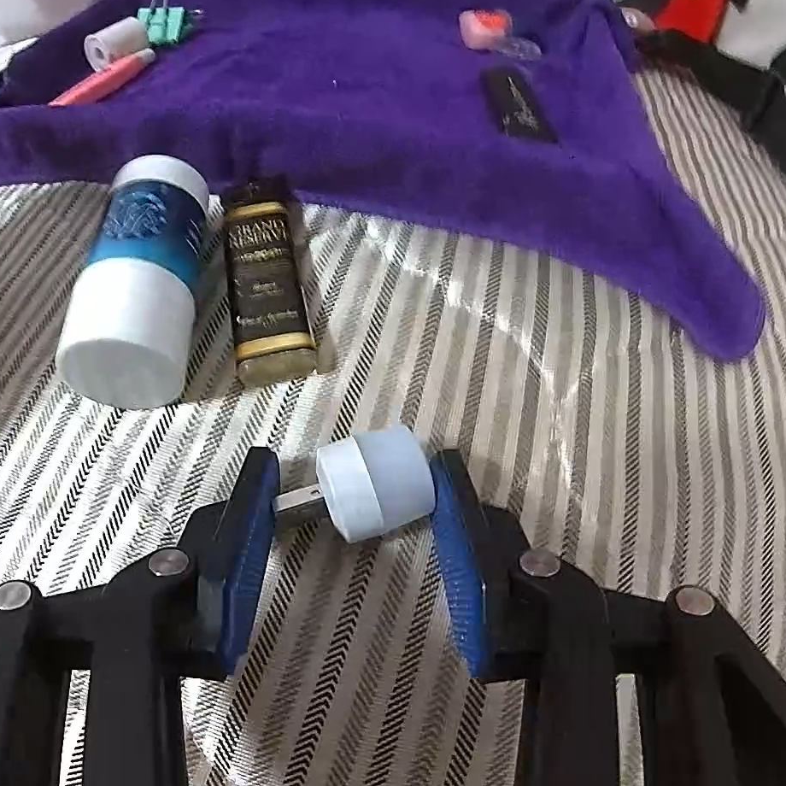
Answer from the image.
Question: If this photo were rotated a full 360 degrees, would the blue-and-white bottle @ (139, 279) end up to the left or right of the dark gold-labelled bottle @ (267, 279)?
1. left
2. right
Answer: 1

Question: Which way could the blue-and-white bottle @ (139, 279) slide in the image and risk hitting the dark gold-labelled bottle @ (267, 279), left or right?
1. left
2. right
Answer: 2

Question: Which direction should the dark gold-labelled bottle @ (267, 279) be pushed, away from the camera or toward the camera, so it ends up the same distance from the lens as the small pale-blue round USB adapter @ (378, 493)?
1. away from the camera
2. toward the camera
Answer: 2

Question: Suppose you tipped the photo onto its side so its top edge faced right. Which of the blue-and-white bottle @ (139, 279) or the small pale-blue round USB adapter @ (378, 493) would sit nearer the left edge?
1. the small pale-blue round USB adapter
2. the blue-and-white bottle
Answer: 1

Question: If y coordinates were measured upward from the bottom edge of the photo, which of the small pale-blue round USB adapter @ (378, 493) or the dark gold-labelled bottle @ (267, 279) would have the larger y?
1. the dark gold-labelled bottle
2. the small pale-blue round USB adapter
Answer: 1

